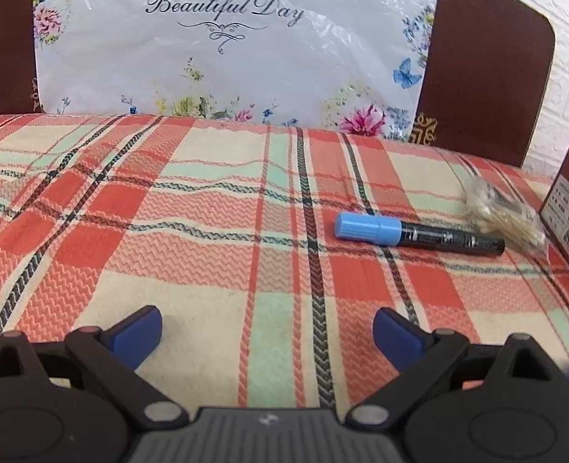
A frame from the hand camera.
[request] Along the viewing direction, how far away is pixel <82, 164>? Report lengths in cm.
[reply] 22.9 centimeters.
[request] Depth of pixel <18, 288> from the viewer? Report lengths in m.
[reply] 0.137 meters.
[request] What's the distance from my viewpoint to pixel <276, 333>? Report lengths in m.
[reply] 0.149 meters.
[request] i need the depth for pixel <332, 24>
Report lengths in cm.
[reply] 32.8 centimeters.
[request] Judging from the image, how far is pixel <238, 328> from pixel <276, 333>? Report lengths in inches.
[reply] 0.7 inches.
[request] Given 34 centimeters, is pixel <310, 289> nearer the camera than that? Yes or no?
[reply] Yes.
